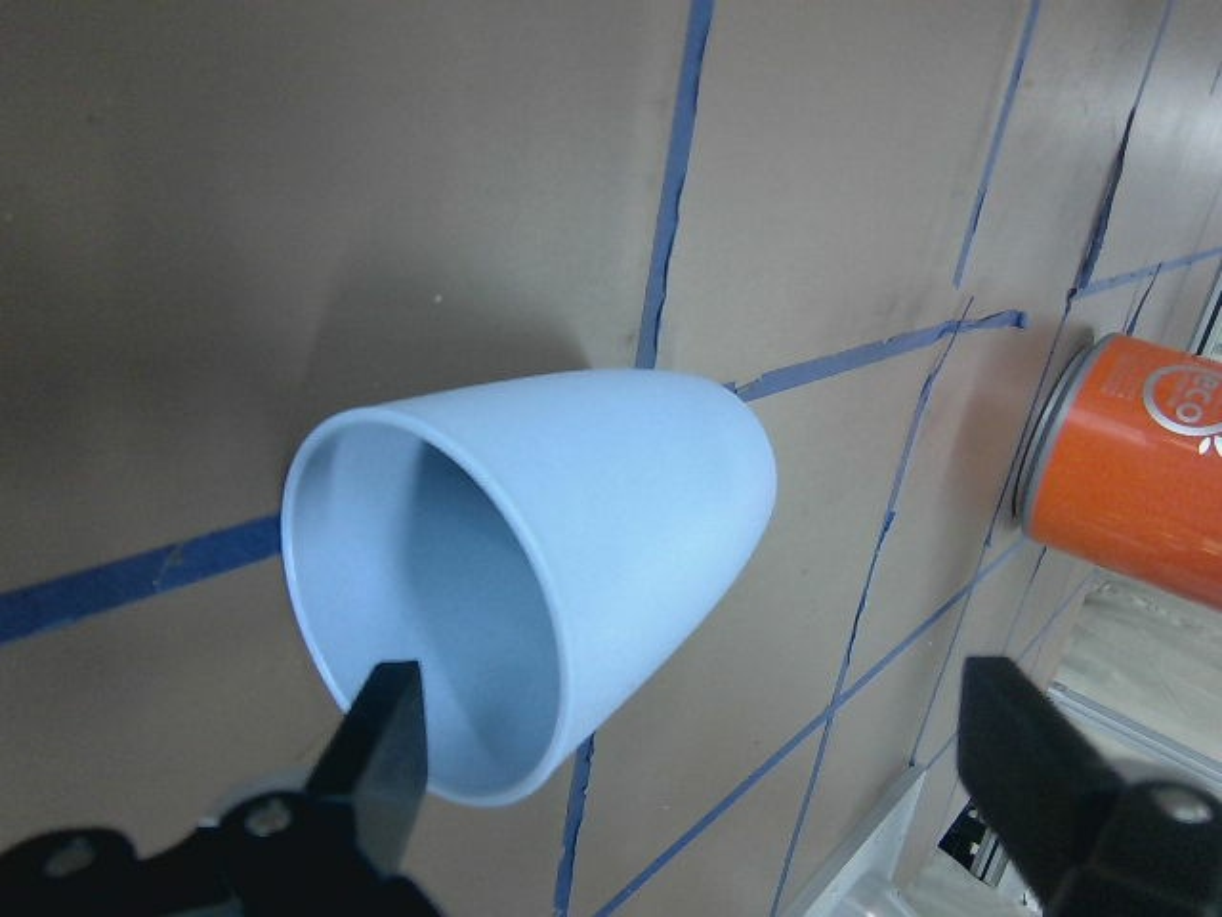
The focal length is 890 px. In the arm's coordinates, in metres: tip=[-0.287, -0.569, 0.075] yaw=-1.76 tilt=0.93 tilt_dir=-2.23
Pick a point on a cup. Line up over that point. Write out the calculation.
Cup: pixel (527, 535)
Going straight down, the gripper lands at: (630, 636)
Gap right in the picture ≈ -0.014 m
Gap up in the picture ≈ 0.028 m
Picture right, in the arm's axes = (cos(yaw), sin(yaw)) = (cos(-1.76), sin(-1.76)) = (-0.188, -0.982)
Picture up, in the arm's axes = (-sin(yaw), cos(yaw)) = (0.982, -0.188)
Move = gap right × picture right + gap up × picture up = -0.014 × (-0.188, -0.982) + 0.028 × (0.982, -0.188) = (0.030, 0.008) m
Goal = tip + move = (-0.287, -0.569) + (0.030, 0.008) = (-0.257, -0.561) m
Distance to move = √(0.030² + 0.008²) = 0.031 m
Lined up before moving (within 0.02 m)? 0.031 ≥ 0.02, so no
